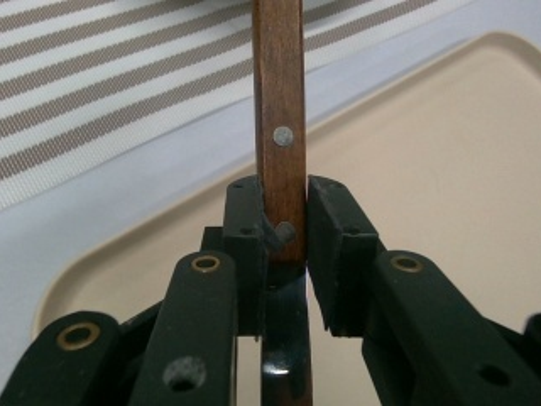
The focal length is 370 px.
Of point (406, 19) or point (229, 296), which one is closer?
point (229, 296)

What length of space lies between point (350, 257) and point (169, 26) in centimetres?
21.6

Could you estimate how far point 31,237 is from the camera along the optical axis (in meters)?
0.16

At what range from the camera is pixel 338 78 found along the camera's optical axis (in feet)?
0.82

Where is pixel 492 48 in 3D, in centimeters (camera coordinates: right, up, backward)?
(17.2, 12.0, -29.5)

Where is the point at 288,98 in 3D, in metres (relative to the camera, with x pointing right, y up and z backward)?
(0.005, 0.027, -0.097)

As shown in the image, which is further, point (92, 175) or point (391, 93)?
point (391, 93)

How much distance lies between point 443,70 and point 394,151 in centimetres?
8.8

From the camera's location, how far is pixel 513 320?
0.670ft

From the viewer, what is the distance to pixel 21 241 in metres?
0.16

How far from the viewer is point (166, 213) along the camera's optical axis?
0.555ft

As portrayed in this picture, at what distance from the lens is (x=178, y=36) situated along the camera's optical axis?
23.1 cm

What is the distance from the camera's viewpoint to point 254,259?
2.92 inches

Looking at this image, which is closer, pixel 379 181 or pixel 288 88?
pixel 288 88

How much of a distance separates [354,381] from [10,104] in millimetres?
222

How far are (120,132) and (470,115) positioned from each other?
0.23 meters

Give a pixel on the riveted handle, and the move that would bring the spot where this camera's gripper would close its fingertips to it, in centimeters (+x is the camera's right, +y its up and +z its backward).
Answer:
(278, 109), offset (-0.1, 2.7, 1.5)

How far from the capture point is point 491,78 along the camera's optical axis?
28.2 centimetres
